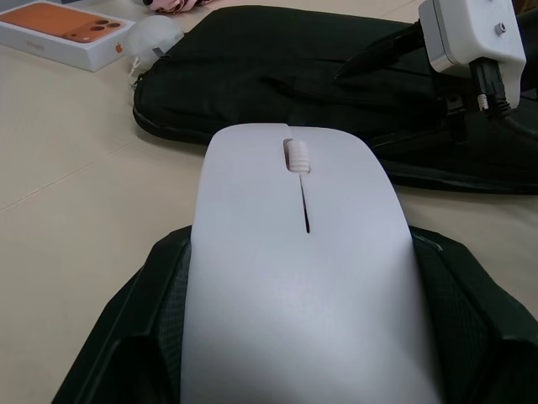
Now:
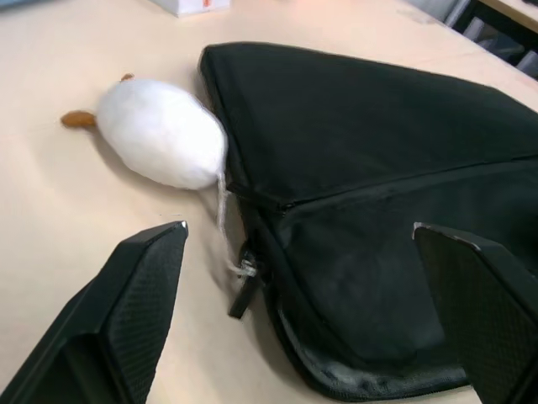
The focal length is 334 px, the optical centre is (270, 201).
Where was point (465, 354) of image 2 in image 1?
on the gripper
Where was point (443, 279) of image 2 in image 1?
on the gripper
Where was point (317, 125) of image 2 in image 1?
hidden
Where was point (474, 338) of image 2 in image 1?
on the gripper
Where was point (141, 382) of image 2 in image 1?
on the gripper
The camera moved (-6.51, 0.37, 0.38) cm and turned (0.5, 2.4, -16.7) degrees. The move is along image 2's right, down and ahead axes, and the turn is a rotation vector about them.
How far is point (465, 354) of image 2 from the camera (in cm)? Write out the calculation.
Same point in image 1: it moves with the camera, so can't triangulate
Depth by eye ≈ 7.6 cm
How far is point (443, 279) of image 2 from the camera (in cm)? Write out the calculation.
Same point in image 1: it moves with the camera, so can't triangulate
Depth by eye ≈ 8.5 cm
